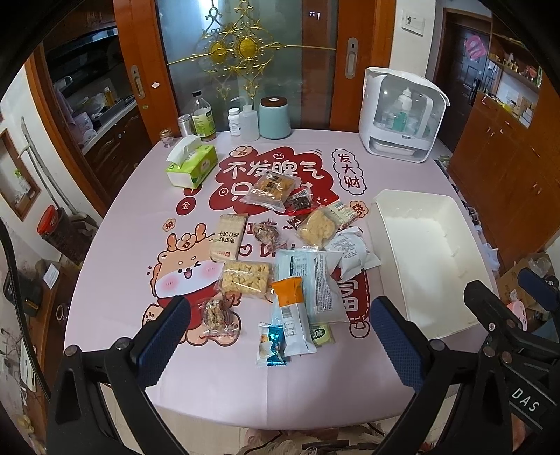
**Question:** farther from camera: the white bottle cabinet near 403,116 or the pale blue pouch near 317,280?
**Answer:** white bottle cabinet

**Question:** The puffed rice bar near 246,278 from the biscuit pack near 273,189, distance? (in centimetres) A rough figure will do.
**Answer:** 22

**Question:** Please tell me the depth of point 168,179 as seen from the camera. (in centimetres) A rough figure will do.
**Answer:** 59

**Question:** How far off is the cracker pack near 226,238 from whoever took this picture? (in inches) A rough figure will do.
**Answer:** 17

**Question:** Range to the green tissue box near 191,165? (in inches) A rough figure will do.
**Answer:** 20

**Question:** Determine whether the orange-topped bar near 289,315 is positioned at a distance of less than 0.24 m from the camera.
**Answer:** No

